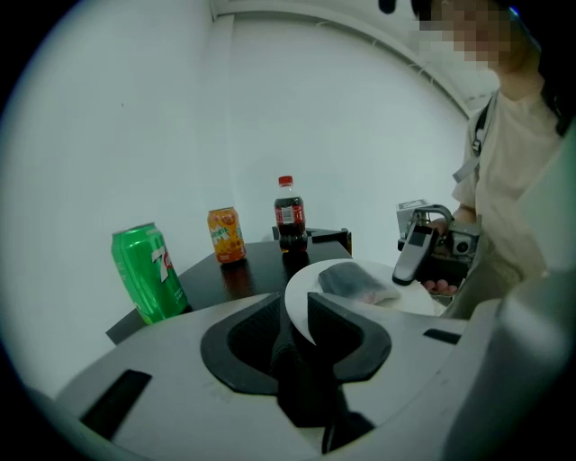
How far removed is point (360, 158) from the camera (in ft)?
2.21

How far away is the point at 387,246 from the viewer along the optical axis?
0.78m

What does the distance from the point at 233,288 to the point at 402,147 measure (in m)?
1.12

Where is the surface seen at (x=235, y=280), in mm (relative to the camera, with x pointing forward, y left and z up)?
(207, 91, -84)

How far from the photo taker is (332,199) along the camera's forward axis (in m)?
0.71

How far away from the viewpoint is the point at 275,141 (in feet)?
2.00

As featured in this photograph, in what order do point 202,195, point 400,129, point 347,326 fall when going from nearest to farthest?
1. point 347,326
2. point 202,195
3. point 400,129

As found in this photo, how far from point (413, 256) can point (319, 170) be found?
64.3cm

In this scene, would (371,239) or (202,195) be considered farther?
(371,239)

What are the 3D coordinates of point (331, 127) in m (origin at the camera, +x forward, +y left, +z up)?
(0.634, -0.228, 0.569)

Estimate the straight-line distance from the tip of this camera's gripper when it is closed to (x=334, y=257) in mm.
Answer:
154

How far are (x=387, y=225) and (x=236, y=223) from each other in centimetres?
87.1

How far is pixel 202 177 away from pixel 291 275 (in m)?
0.58

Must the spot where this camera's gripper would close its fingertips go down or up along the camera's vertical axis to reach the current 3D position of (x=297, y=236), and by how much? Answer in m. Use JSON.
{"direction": "up", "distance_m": 0.040}

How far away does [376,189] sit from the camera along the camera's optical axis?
2.332 feet

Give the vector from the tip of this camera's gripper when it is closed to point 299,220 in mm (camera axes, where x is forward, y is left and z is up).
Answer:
(151, -9, 72)

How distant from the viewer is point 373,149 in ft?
2.18

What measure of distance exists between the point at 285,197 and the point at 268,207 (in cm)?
42.7

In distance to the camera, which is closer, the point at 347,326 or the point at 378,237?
the point at 347,326

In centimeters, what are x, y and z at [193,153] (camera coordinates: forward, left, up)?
(43.3, 38.9, 30.4)

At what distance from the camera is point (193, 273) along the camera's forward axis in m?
0.24

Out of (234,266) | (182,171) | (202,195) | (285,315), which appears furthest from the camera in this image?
(202,195)

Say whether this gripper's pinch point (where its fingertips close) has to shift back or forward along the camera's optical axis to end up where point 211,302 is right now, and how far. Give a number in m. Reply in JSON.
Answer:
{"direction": "forward", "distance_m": 0.046}

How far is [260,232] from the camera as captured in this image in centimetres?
68.6

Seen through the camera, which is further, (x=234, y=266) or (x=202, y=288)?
(x=234, y=266)

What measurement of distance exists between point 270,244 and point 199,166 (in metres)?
0.48

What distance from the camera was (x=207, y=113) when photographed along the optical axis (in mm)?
466
